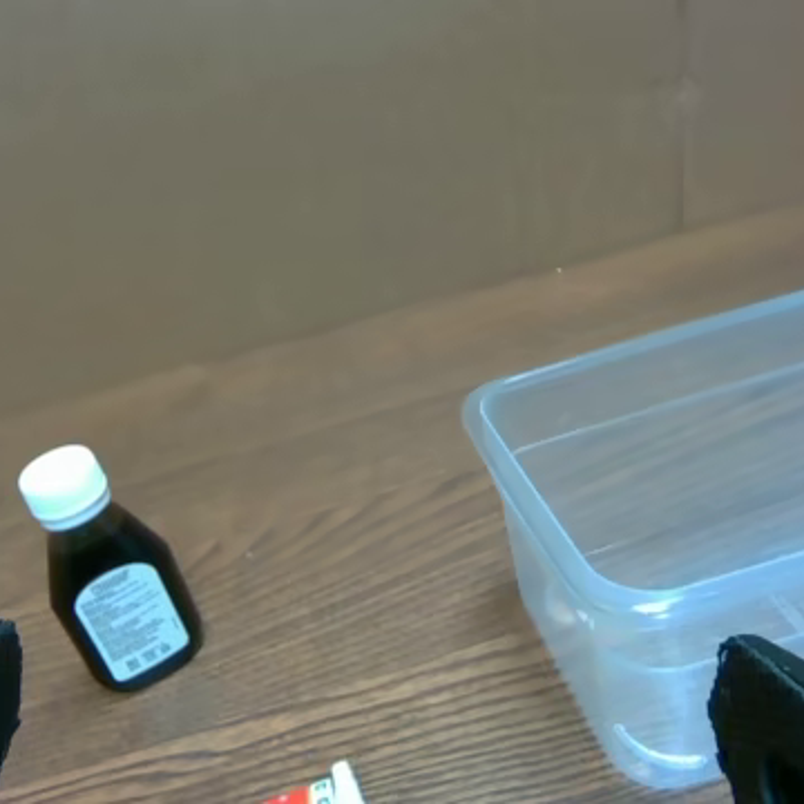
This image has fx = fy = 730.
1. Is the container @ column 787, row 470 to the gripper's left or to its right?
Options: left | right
right
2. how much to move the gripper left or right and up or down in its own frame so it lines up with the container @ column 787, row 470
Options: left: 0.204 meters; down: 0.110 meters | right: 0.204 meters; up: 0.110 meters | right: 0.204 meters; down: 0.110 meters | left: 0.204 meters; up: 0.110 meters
right: 0.204 meters; down: 0.110 meters
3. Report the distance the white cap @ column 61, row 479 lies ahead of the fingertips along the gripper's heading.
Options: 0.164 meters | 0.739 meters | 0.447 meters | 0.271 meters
0.164 meters
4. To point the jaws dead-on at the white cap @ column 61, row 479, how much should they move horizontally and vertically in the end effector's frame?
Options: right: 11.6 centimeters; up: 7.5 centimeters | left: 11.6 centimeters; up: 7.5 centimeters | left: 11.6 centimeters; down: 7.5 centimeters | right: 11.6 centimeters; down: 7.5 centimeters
left: 11.6 centimeters; down: 7.5 centimeters
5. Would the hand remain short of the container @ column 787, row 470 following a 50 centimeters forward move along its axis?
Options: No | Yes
No
